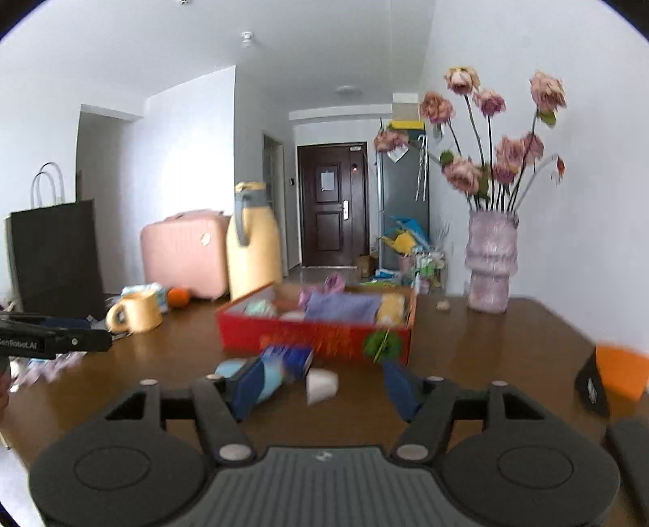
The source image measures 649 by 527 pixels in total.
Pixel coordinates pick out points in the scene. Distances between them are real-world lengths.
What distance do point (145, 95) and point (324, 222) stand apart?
347.2 centimetres

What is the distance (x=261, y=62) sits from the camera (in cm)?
251.5

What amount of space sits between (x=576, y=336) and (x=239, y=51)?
131.19 inches

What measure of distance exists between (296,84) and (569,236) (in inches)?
149.22

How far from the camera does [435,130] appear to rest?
7.106 ft

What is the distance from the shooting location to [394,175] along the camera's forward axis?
3.008 metres

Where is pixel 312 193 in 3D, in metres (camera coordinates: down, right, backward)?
(-1.653, -0.208, -4.905)

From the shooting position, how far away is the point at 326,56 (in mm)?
2476

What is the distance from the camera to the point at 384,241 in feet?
10.357

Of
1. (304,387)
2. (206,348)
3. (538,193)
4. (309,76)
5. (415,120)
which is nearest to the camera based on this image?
(304,387)

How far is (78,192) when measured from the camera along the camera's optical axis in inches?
129.58

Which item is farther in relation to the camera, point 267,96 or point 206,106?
point 267,96

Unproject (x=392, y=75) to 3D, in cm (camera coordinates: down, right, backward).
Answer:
(-248.7, 76.7, -276.1)

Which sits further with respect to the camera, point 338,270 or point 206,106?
point 338,270

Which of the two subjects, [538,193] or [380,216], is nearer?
[538,193]

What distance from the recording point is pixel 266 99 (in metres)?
3.398

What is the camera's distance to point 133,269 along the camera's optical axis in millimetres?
3383

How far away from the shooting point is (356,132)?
4475 mm

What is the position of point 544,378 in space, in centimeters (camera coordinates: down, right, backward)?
(13.1, 33.0, -35.5)

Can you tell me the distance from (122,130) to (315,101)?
2.799 meters

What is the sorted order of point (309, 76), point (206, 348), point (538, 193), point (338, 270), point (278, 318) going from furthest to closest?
point (338, 270), point (309, 76), point (538, 193), point (206, 348), point (278, 318)

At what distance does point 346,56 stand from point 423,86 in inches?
35.07

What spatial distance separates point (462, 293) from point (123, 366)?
1741mm
